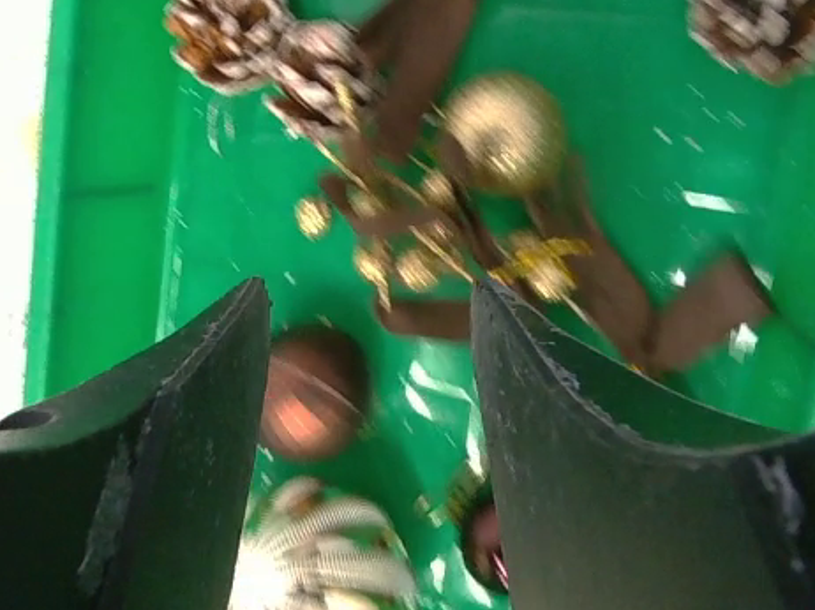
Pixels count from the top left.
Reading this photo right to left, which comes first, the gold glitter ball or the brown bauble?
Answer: the gold glitter ball
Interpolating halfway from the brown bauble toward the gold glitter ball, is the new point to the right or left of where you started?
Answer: right
